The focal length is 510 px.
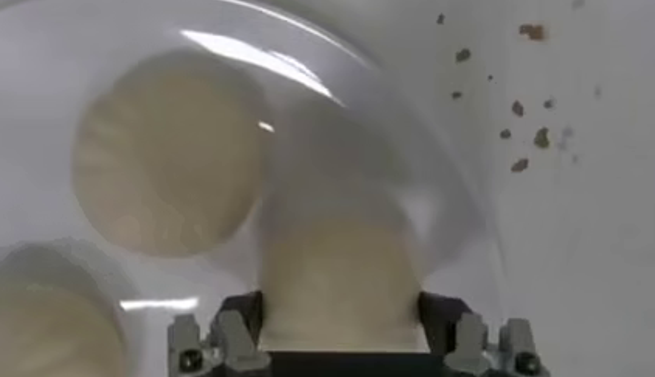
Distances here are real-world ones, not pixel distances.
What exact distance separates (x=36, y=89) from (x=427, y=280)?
0.655 feet

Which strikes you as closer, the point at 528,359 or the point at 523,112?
the point at 528,359

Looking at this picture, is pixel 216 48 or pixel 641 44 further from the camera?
pixel 641 44

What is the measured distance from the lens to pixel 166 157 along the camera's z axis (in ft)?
0.674

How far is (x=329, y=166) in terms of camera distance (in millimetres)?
242

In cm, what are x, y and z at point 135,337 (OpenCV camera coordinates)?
(-8.8, 6.8, 23.2)

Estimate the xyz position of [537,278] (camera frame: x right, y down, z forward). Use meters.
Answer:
(0.107, 0.046, 0.260)

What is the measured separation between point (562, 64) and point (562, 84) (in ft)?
0.034

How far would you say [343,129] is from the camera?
0.242 meters

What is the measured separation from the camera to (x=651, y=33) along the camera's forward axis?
10.60 inches

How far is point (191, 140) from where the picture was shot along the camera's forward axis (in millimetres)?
208

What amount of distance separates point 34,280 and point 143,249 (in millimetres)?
60

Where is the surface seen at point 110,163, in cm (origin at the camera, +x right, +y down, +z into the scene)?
(-8.8, -1.0, 20.4)

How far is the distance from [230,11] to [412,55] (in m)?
0.090

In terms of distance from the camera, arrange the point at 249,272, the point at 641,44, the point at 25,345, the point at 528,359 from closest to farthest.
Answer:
the point at 528,359 → the point at 25,345 → the point at 249,272 → the point at 641,44

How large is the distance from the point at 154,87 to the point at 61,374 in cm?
11.9

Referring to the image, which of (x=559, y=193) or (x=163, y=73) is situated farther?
(x=559, y=193)

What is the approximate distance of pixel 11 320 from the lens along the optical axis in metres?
0.193

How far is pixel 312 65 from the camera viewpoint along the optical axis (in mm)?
237

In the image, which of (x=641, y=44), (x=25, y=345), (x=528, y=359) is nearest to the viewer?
(x=528, y=359)

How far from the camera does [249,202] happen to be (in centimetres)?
21.7

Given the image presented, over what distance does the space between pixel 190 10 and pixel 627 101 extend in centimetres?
22.5

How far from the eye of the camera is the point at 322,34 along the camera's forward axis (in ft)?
0.774
